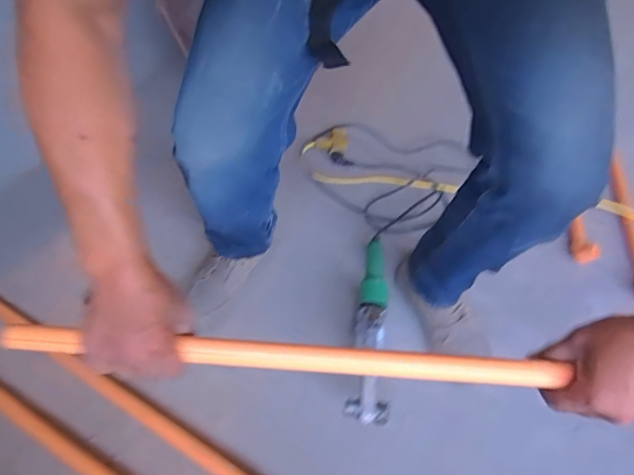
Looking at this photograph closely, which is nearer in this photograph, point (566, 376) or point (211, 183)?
point (566, 376)

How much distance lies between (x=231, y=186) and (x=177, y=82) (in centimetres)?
75.7

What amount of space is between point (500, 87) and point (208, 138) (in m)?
0.33

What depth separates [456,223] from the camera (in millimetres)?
645

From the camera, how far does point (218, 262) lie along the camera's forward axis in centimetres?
89.3

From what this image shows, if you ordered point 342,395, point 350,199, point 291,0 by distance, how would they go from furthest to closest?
point 350,199 > point 342,395 > point 291,0

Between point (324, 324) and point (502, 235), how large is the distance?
54.7cm

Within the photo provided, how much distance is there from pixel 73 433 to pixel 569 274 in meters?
1.02

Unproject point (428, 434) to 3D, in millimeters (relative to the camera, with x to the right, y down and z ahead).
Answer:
(203, 363, 845)

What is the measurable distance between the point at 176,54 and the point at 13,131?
1.769ft

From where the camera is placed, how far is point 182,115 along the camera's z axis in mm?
495

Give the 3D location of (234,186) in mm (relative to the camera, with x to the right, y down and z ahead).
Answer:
(-102, -64, 553)

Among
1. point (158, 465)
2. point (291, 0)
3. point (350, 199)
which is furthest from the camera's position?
point (350, 199)

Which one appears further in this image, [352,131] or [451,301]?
[352,131]

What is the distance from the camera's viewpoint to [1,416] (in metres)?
0.79

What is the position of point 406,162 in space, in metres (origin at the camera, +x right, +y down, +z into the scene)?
(0.229, -0.193, 1.179)

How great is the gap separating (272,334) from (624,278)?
0.76m

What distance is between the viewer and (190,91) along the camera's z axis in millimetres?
490

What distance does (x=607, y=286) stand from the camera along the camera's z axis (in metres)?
0.98

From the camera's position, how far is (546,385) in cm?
45.5

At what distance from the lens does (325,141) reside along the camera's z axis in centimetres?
121.7

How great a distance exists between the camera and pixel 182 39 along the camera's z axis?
1.12 m
